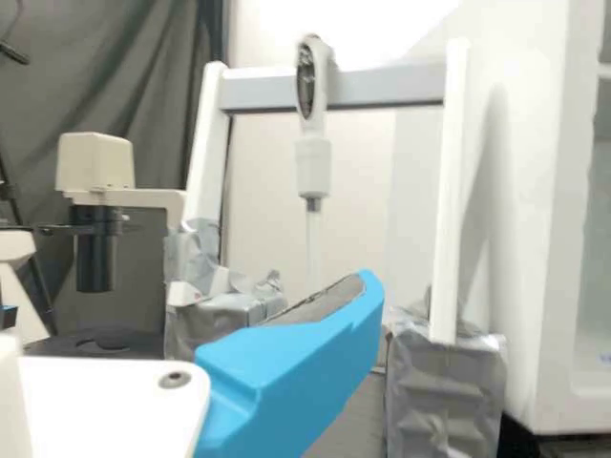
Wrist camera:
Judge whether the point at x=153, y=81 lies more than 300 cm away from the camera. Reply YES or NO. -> NO
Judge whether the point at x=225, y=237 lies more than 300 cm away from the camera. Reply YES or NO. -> NO
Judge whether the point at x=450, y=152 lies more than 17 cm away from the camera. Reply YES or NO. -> YES
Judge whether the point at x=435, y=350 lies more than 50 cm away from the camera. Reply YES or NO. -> NO
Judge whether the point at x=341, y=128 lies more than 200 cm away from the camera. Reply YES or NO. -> NO
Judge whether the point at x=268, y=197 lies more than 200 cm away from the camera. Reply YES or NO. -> NO
